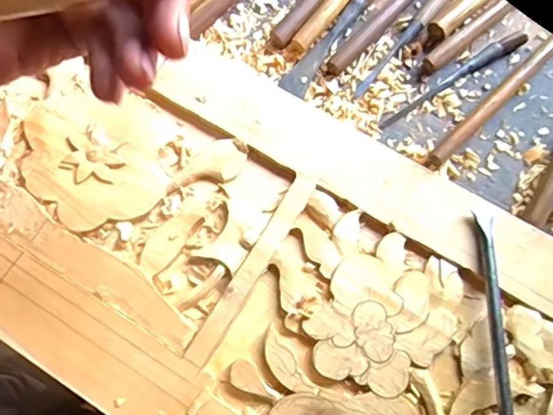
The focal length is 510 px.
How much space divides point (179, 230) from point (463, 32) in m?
0.296

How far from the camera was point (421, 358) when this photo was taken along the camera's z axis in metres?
0.330

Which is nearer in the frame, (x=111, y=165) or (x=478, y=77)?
(x=111, y=165)

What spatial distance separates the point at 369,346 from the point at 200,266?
0.128m

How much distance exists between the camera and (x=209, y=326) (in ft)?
1.118

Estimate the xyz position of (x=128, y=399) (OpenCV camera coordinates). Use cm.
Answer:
(-9.7, 12.5, 33.0)

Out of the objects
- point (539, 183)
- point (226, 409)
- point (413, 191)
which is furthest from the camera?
point (539, 183)

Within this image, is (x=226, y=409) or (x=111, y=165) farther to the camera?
(x=111, y=165)

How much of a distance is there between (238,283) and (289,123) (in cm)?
12.5

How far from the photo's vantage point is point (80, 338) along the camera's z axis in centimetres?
34.2

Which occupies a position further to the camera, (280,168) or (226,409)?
(280,168)

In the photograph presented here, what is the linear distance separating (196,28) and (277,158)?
0.166m

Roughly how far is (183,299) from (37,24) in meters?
0.197

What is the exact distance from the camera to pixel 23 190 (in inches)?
14.54

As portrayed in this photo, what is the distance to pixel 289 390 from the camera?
1.083 feet

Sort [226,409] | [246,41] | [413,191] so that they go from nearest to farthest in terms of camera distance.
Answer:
[226,409]
[413,191]
[246,41]

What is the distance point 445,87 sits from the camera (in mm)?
438

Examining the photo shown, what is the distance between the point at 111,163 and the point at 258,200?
11.2 cm

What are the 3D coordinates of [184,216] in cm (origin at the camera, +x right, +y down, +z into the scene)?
(-6.6, 0.7, 36.2)

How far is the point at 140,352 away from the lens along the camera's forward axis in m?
0.336

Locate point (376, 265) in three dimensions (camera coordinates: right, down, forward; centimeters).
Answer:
(6.9, 4.0, 35.0)

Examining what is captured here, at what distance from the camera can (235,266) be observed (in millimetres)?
351

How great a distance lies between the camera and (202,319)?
34.6 centimetres
